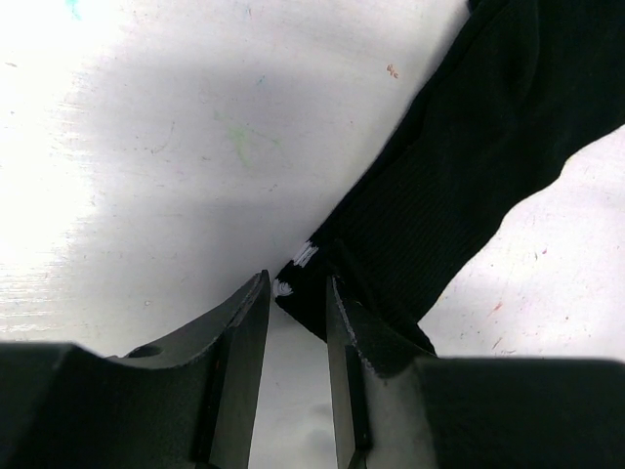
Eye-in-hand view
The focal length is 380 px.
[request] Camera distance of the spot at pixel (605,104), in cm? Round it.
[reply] 18 cm
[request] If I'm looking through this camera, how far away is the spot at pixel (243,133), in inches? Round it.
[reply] 5 in
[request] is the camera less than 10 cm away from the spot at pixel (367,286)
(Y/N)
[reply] N
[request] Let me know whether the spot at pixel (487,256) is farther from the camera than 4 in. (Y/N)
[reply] Y
